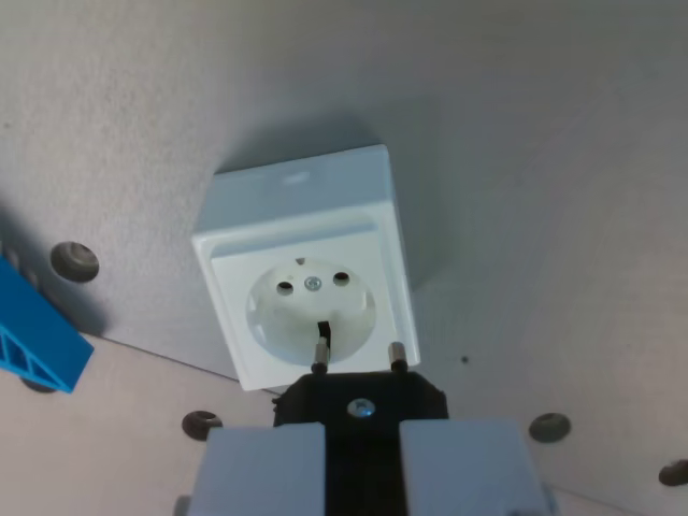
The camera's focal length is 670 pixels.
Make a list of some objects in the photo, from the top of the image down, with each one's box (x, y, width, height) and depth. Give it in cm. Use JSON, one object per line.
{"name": "white power socket", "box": [192, 145, 227, 245], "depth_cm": 19.1}
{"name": "blue plastic part", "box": [0, 258, 94, 134], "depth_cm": 23.4}

